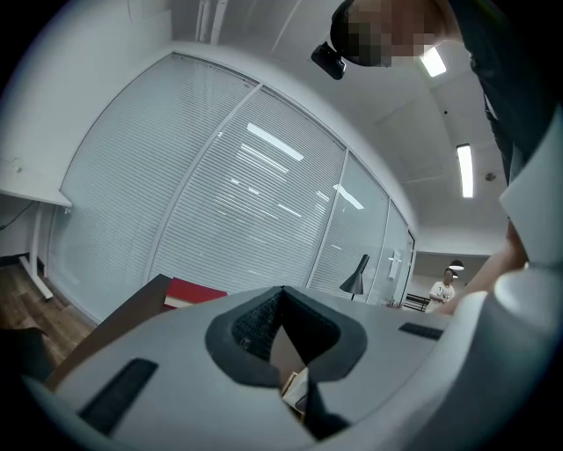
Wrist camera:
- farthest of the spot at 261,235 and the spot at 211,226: spot at 261,235
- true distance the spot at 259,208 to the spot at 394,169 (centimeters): 251.2
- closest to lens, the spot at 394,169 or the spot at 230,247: spot at 230,247
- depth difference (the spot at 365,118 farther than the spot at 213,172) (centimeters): 81.4
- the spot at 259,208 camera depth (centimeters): 85.4
